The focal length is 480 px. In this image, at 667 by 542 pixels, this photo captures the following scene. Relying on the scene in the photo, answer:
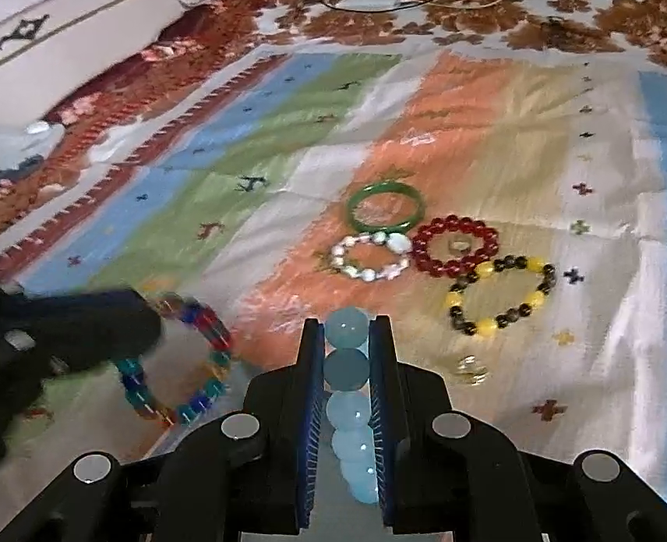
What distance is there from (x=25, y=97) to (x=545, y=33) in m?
1.05

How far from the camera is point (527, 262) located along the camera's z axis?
351 millimetres

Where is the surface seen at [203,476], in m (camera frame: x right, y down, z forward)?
(-0.021, 0.033, 0.070)

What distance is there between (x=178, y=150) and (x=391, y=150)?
294 millimetres

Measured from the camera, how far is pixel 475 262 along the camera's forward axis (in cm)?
36.3

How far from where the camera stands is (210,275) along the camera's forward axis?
0.41 m

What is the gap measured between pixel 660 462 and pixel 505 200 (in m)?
0.27

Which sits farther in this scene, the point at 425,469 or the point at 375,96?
the point at 375,96

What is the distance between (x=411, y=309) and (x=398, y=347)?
3.7 centimetres

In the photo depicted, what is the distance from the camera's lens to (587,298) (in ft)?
1.02

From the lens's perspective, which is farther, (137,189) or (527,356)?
(137,189)

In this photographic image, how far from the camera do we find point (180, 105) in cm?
74.3

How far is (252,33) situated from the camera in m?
0.96

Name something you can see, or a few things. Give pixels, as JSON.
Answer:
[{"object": "pale blue bracelet", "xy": [352, 420]}]

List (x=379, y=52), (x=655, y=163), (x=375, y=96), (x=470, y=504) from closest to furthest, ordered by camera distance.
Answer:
(x=470, y=504)
(x=655, y=163)
(x=375, y=96)
(x=379, y=52)

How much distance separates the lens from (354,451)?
0.400ft

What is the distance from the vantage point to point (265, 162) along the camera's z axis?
1.741 feet

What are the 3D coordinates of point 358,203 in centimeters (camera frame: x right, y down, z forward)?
(2.3, -6.4, 45.3)
